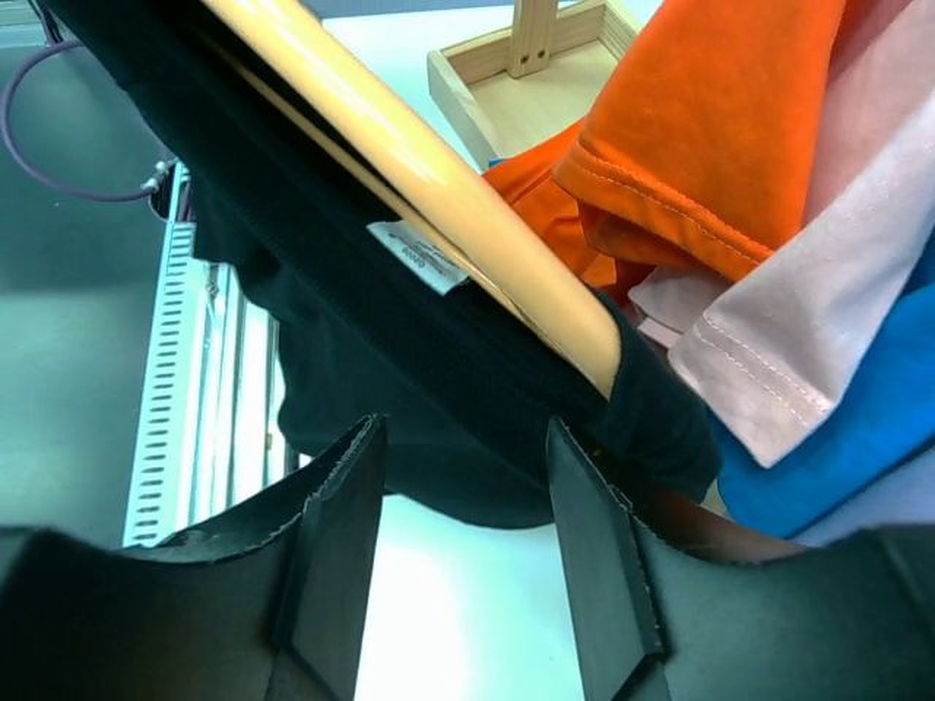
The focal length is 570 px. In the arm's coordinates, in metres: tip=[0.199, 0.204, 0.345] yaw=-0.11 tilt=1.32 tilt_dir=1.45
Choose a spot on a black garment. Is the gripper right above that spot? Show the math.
Black garment: at (345, 358)
Where the gripper would land: (463, 564)
Offset right in the image: about -0.087 m
Offset up in the image: about 0.134 m
Image right, in the arm's axes = (cos(yaw), sin(yaw)) = (cos(-0.11), sin(-0.11)) = (0.994, -0.110)
Image up, in the arm's axes = (-sin(yaw), cos(yaw)) = (0.110, 0.994)
Move = offset right * image right + offset up * image up = -0.087 * (0.994, -0.110) + 0.134 * (0.110, 0.994) = (-0.072, 0.143) m
Target = tip + move = (0.199, 0.204) + (-0.072, 0.143) = (0.127, 0.347) m
Distance to move = sqrt((-0.072)^2 + 0.143^2) = 0.160 m
Lined up (within 0.02 m)? 0.160 >= 0.02, so no
